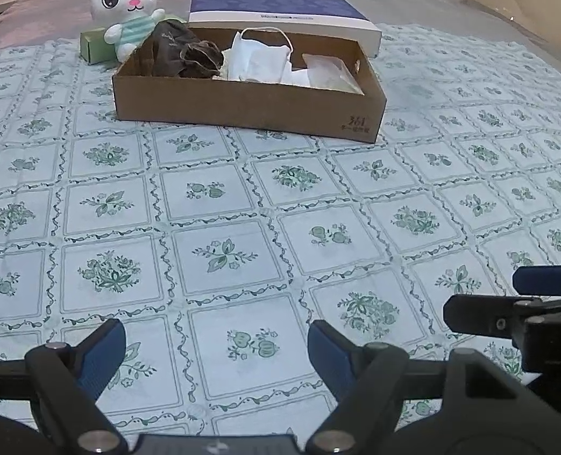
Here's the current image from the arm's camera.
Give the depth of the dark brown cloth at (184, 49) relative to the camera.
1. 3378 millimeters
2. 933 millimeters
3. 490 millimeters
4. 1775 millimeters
3.
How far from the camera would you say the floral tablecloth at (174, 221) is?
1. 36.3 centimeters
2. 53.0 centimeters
1.
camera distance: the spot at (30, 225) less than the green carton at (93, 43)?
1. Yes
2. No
1.
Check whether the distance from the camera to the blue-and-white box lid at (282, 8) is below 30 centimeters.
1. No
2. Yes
1.
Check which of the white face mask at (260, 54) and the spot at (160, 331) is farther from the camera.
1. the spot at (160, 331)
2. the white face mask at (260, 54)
2.
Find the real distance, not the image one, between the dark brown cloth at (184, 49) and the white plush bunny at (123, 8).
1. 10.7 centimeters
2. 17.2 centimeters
2.
